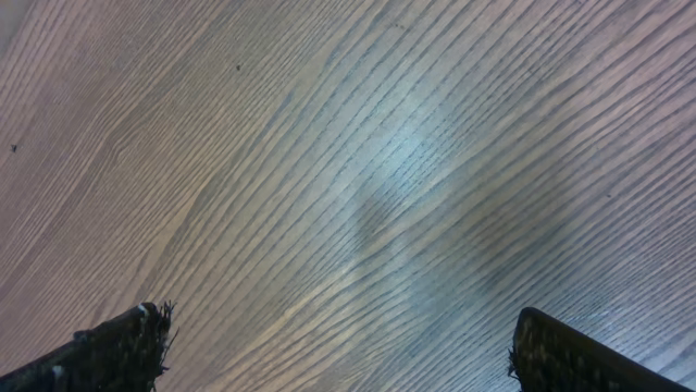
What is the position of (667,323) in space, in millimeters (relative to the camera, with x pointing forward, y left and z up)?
(207, -191, -77)

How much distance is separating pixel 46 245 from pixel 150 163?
0.15 metres

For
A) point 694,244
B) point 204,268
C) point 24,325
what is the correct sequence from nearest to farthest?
1. point 694,244
2. point 204,268
3. point 24,325

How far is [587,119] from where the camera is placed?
21.4 cm

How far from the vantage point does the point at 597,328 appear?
0.713 ft

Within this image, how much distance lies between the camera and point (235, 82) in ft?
0.92

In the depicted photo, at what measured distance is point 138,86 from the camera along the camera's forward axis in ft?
1.00

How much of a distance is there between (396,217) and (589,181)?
0.12m

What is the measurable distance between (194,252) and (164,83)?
14.5 centimetres

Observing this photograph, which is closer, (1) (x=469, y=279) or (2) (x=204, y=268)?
(1) (x=469, y=279)

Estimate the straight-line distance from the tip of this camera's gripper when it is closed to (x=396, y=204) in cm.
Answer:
16.0

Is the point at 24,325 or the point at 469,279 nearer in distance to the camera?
the point at 469,279

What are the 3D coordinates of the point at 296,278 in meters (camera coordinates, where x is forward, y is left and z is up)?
(0.272, 0.037, -0.065)

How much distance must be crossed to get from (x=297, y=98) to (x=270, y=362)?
0.683 feet

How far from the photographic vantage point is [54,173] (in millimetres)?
337

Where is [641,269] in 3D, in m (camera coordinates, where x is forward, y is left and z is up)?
(0.209, -0.178, -0.045)

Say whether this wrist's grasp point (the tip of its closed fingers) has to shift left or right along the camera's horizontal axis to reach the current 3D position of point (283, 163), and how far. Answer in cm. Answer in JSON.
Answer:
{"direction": "left", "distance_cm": 4.7}

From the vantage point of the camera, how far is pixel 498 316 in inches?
9.17

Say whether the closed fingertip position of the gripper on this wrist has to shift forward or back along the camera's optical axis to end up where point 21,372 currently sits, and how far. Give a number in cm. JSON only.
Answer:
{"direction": "back", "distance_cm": 3.7}

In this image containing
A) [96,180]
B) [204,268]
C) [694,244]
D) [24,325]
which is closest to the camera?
[694,244]

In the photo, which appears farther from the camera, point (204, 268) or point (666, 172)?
point (204, 268)

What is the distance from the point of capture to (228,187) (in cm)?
28.5

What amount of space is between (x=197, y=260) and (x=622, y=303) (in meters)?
0.30

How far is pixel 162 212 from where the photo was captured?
304 millimetres

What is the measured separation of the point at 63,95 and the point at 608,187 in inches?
17.73

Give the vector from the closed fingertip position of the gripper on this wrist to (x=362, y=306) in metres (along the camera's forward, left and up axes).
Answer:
(0.163, -0.013, -0.047)

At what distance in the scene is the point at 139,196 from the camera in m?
0.31
